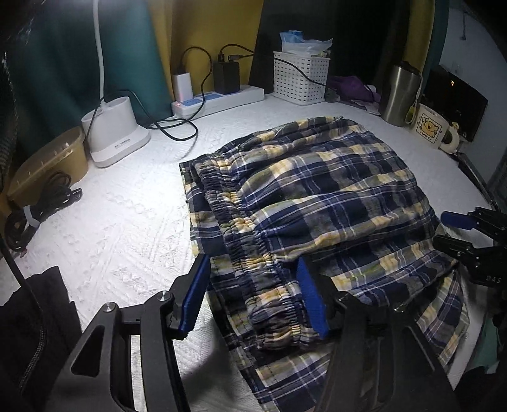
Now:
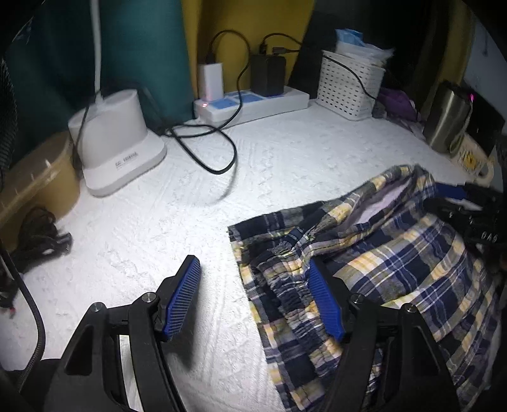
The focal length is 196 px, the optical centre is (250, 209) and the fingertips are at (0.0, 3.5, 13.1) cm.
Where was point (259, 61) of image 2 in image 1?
[218, 67]
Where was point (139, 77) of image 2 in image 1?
[130, 86]
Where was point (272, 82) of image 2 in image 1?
[229, 82]
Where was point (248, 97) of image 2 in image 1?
[212, 96]
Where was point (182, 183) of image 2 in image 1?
[159, 153]
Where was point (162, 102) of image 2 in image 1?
[146, 103]
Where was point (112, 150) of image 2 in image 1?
[112, 137]
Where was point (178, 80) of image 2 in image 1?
[158, 87]
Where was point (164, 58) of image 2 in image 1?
[146, 72]
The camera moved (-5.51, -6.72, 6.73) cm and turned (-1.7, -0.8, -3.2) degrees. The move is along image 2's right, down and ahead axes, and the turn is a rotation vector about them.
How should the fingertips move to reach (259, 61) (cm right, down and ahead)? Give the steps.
In image 1: (218, 67)
Lens distortion: too large to triangulate
Depth by eye ≈ 22.5 cm
Right of the camera ≈ 1.2 cm
Down from the camera ≈ -21.7 cm
From the fingertips = (right, down, depth) - fingertips = (1.2, -21.7, 22.5) - (0.0, 3.5, 13.1) = (1.2, -25.2, 9.4) cm
Between the fingers? no
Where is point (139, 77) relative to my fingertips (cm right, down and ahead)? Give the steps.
In image 1: (130, 86)
Lens distortion: too large to triangulate
Depth by eye ≈ 15.6 cm
Right of the camera ≈ -12.6 cm
Down from the camera ≈ -15.0 cm
From the fingertips = (right, down, depth) - fingertips = (-12.6, -15.0, 15.6) - (0.0, 3.5, 13.1) = (-12.6, -18.5, 2.5) cm
Between the fingers? no
